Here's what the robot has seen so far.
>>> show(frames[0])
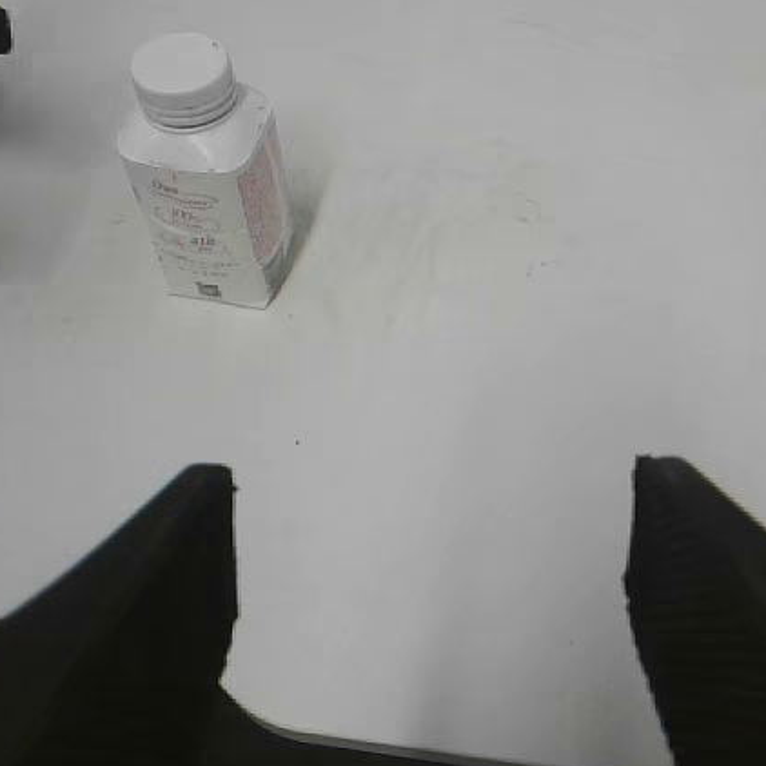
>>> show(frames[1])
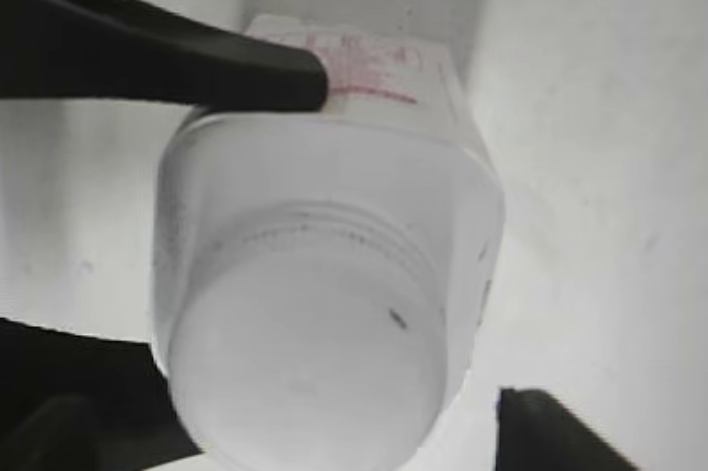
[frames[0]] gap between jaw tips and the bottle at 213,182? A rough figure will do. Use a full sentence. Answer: The bottle at 213,182 lies roughly 28 centimetres from the fingertips.
